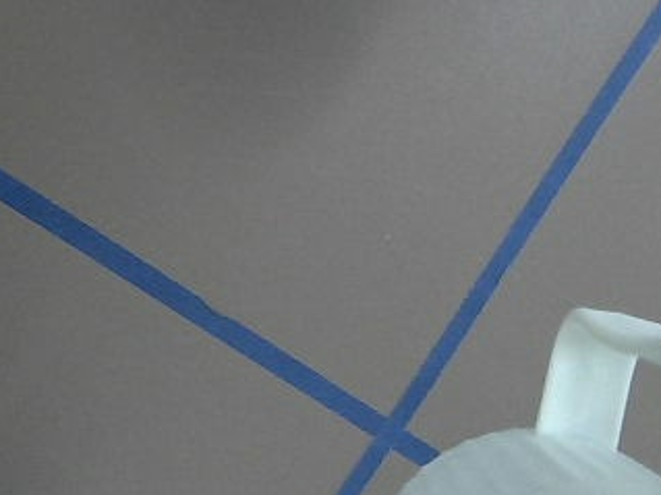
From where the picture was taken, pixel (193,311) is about 38.3 centimeters away.
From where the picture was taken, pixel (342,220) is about 39.5 centimeters away.
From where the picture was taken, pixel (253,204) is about 38.3 centimeters away.
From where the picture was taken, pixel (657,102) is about 43.0 centimeters away.
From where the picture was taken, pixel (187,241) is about 37.8 centimeters away.
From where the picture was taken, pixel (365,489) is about 41.7 centimeters away.
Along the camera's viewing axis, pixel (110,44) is 35.8 centimeters out.
